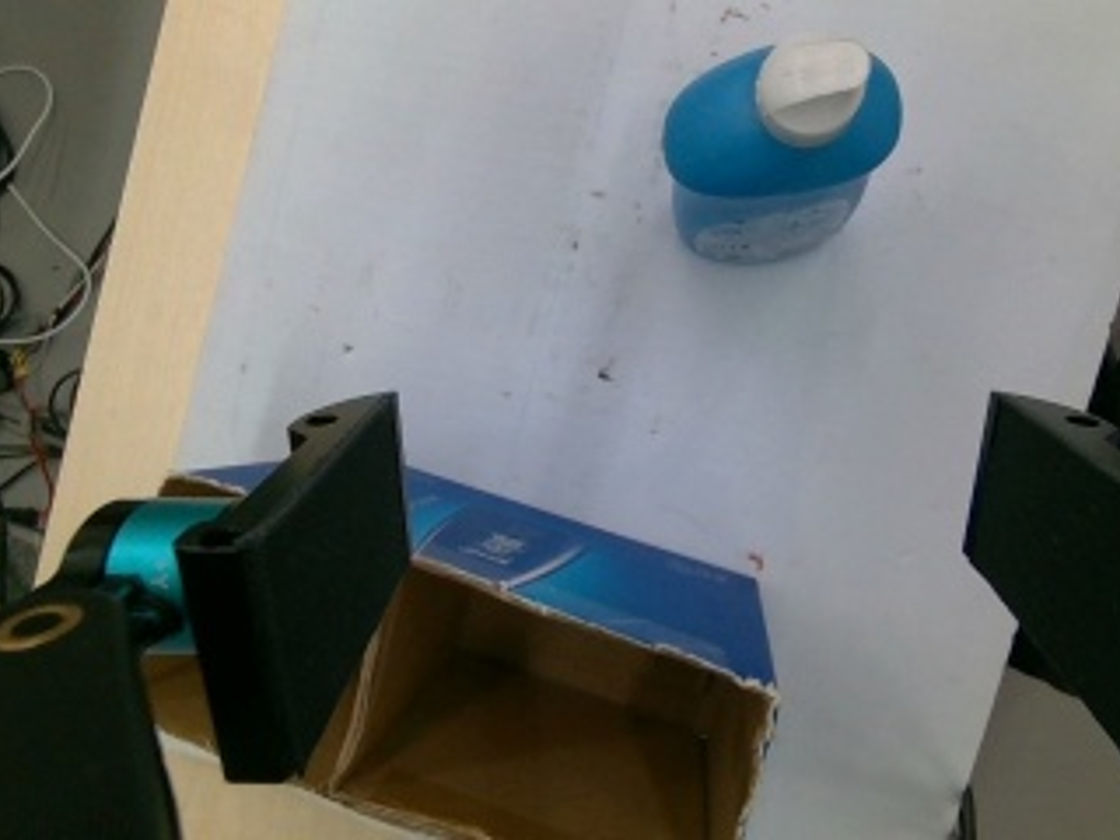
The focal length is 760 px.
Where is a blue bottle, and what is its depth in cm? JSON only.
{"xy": [785, 124], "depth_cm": 23.9}
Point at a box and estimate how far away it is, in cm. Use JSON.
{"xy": [558, 708], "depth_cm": 41.3}
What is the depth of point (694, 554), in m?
0.435
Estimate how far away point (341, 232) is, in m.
0.452
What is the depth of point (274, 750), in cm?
7.2
